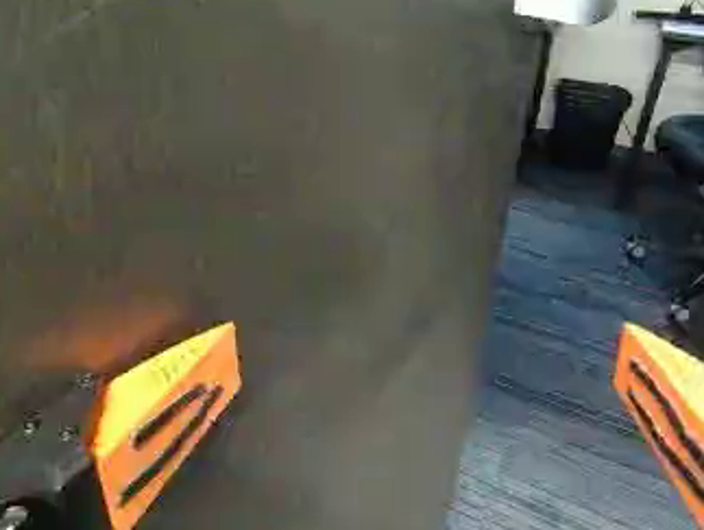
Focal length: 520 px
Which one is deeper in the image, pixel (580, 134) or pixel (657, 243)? pixel (580, 134)
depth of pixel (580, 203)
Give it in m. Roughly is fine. 2.2
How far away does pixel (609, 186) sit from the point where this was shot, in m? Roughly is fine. 2.4
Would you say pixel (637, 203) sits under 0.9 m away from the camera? no
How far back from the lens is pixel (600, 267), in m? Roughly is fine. 1.8
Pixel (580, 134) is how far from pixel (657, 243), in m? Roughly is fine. 0.8
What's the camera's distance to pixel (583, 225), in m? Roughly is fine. 2.0
